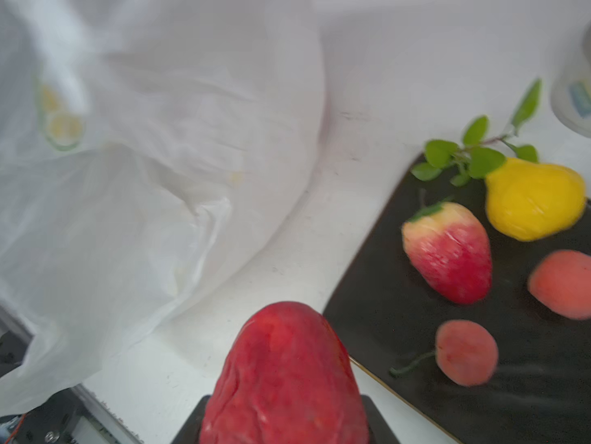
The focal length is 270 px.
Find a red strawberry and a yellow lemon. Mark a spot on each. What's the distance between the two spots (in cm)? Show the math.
Red strawberry: at (283, 394), depth: about 7.1 cm
Yellow lemon: at (533, 199), depth: about 19.2 cm
Difference in the image plane: about 19.5 cm
Depth difference = 19.2 - 7.1 = 12.1 cm
Distance = sqrt(difference in the image plane^2 + depth difference^2) = sqrt(19.5^2 + 12.1^2) = 22.9 cm
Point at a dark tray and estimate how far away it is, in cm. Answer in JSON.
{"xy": [495, 423], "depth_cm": 19.1}
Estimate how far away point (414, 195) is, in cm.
26.1
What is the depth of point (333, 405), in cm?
7.0
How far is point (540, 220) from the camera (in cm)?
19.2
